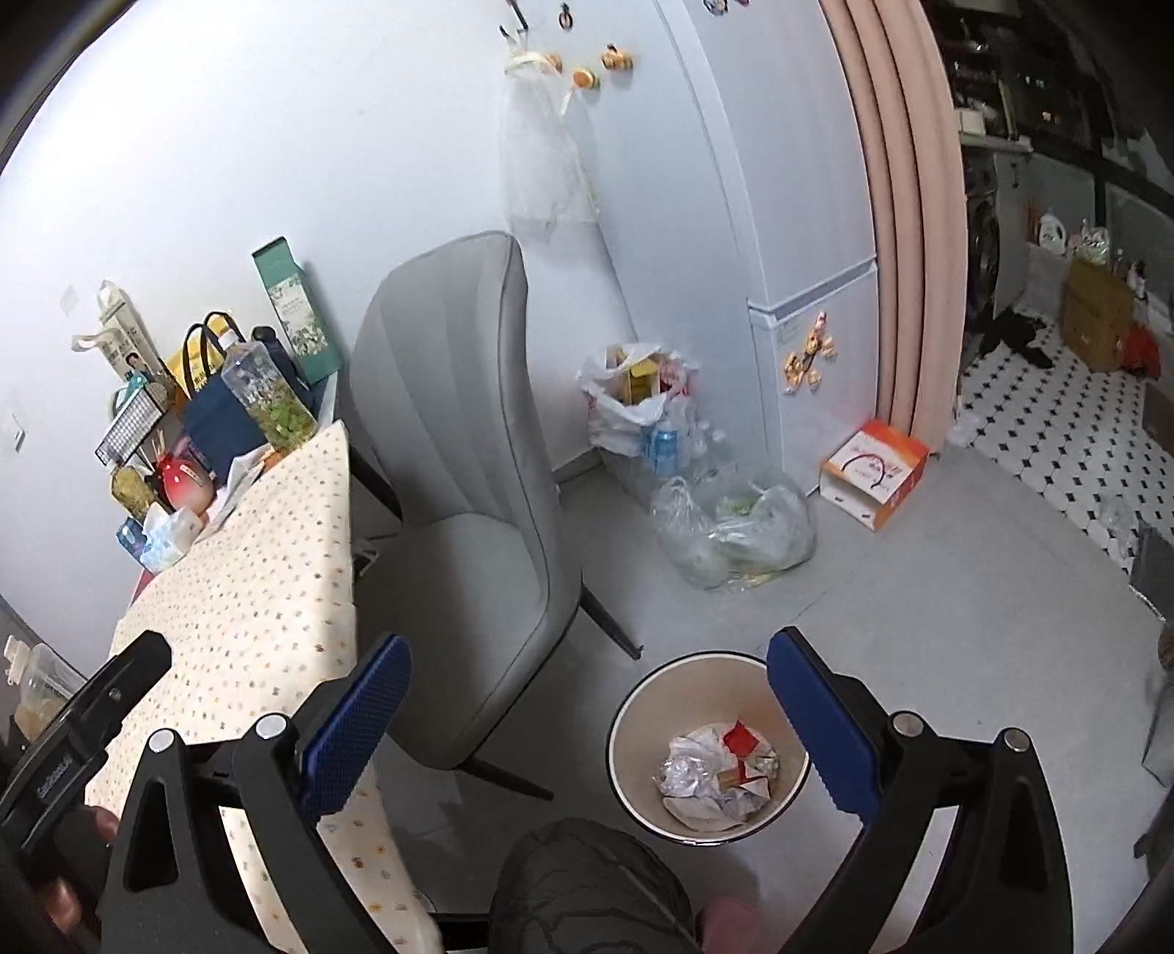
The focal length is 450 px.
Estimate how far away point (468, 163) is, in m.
0.817
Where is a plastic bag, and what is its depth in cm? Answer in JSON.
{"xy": [731, 531], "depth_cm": 92.6}
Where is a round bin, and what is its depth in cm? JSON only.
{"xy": [698, 690], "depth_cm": 58.1}
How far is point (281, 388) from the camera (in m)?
0.577
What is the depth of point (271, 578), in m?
0.387
